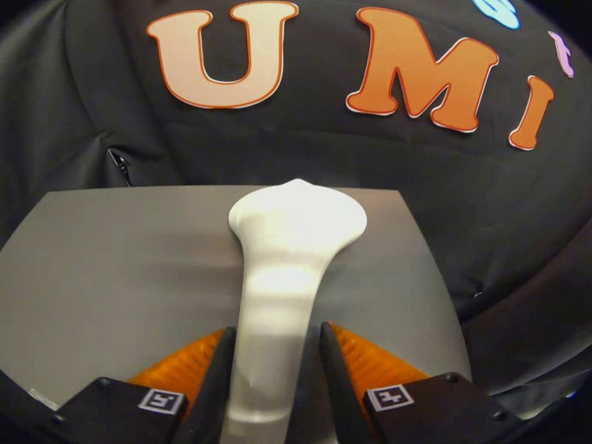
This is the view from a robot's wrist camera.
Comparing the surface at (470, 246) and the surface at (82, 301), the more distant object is the surface at (470, 246).
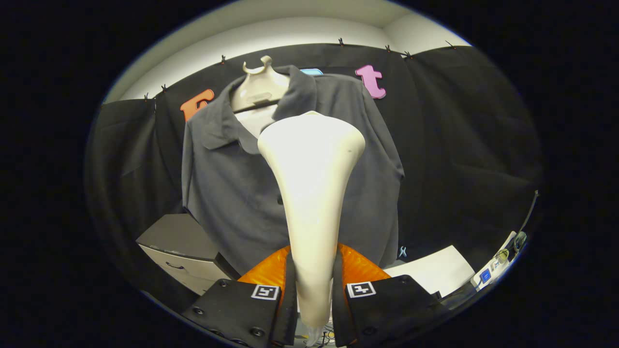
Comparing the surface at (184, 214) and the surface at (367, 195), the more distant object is the surface at (184, 214).
